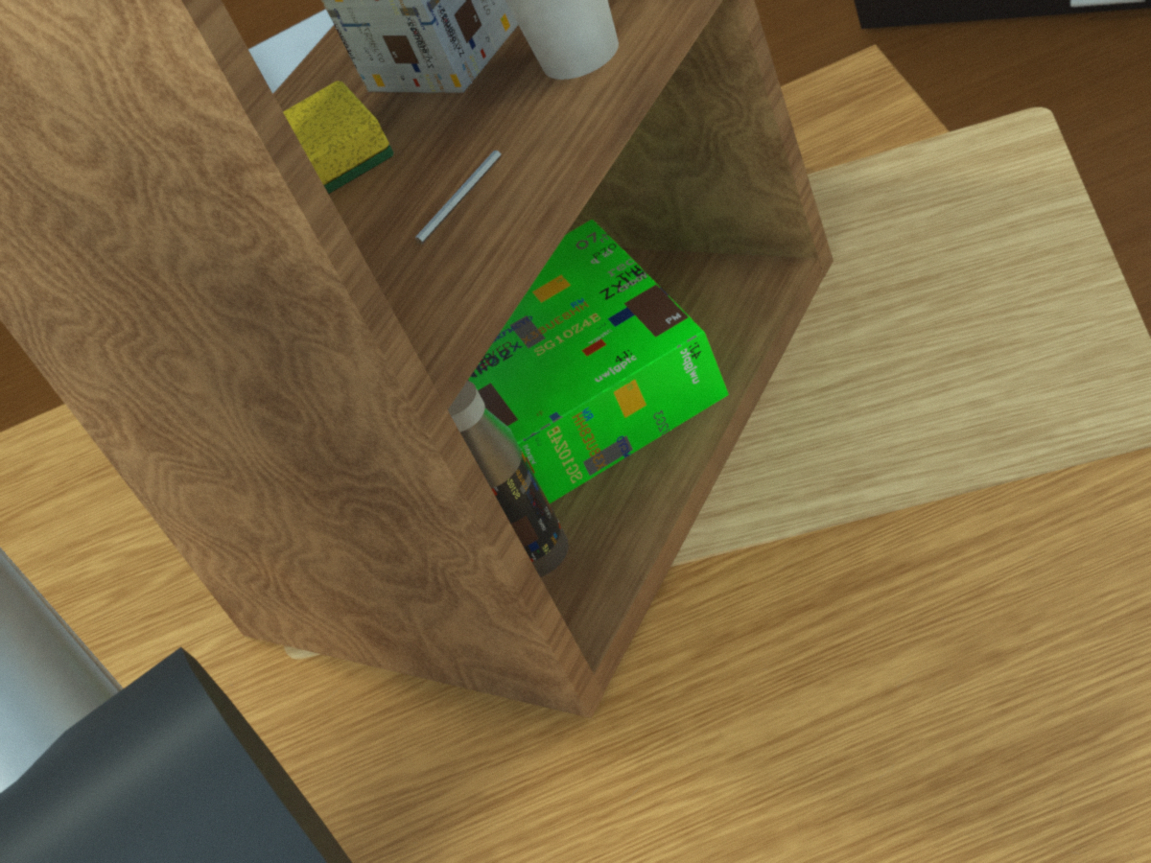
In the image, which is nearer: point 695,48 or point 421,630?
point 421,630

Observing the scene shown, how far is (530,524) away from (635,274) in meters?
0.206

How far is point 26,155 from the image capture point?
75.7 cm

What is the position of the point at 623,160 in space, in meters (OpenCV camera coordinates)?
(0.034, -0.190, 1.141)

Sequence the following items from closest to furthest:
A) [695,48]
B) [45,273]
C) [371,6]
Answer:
[45,273] → [371,6] → [695,48]

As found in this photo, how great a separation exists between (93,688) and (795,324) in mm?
727

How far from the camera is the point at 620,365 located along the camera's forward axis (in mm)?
1025

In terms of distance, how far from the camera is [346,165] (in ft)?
3.059

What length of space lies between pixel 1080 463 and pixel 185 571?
0.610 m

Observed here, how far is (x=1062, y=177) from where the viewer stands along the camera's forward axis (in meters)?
1.125

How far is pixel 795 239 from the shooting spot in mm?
1122

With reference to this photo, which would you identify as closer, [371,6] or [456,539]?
[456,539]

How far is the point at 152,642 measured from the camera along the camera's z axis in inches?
43.73

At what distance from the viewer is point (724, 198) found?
3.686 feet

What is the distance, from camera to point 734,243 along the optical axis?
1153mm

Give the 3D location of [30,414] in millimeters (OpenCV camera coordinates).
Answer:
(-935, -29, 2795)

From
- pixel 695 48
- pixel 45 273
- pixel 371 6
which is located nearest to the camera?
pixel 45 273

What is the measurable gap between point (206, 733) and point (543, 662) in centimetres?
52.1

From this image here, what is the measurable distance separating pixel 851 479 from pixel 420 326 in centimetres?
31.5

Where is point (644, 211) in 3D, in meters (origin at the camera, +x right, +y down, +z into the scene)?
(0.049, -0.158, 1.171)

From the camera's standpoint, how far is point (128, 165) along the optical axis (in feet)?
2.376

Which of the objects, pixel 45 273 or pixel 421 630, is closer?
pixel 45 273

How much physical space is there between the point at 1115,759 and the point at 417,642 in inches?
15.58
